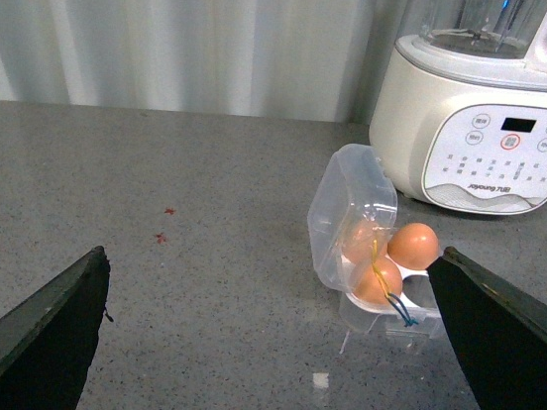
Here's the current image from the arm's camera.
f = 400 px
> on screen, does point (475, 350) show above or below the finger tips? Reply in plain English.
Point (475, 350) appears below the finger tips in the shot.
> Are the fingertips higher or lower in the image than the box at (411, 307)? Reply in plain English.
The fingertips are higher in the image.
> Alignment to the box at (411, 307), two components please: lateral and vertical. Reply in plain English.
Approximately 13.1 centimeters right and 17.3 centimeters down.
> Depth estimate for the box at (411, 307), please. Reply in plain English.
I'd say 30.9 centimeters.
